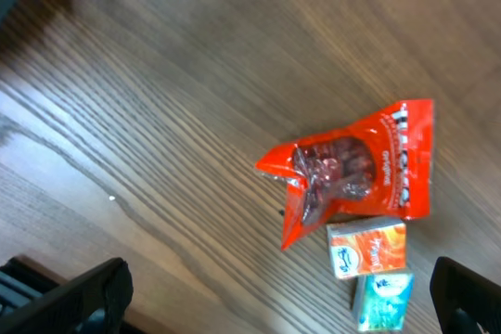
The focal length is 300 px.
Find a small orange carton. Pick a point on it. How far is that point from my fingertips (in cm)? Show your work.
Where the fingertips would meet: pixel (277, 274), depth ≈ 9.5 cm
Small orange carton: pixel (366, 241), depth ≈ 28.5 cm
Forward = object depth - fingertip depth = 28.5 - 9.5 = 19.0 cm
Right of the fingertips ≈ 8.2 cm
Down from the fingertips ≈ 3.6 cm
Straight-line distance = √(forward² + right² + down²) = √(19.0² + 8.2² + 3.6²) = 21.0 cm
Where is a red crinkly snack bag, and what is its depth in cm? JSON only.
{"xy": [353, 170], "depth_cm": 24.5}
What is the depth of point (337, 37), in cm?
26.0
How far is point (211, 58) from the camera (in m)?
0.260
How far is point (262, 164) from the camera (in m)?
0.251
